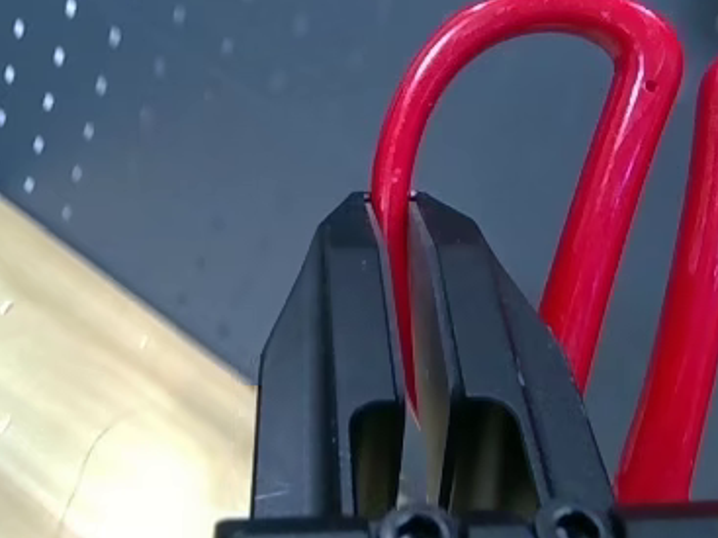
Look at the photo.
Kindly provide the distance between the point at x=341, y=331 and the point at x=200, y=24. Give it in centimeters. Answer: About 21.2 cm.
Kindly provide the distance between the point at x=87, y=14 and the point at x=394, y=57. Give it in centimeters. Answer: About 13.1 cm.
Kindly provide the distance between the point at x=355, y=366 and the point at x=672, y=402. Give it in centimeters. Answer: About 5.0 cm.
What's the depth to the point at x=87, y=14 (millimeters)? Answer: About 296 mm.
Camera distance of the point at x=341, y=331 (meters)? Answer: About 0.095 m.
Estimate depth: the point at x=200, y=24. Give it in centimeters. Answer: About 27.6 cm.
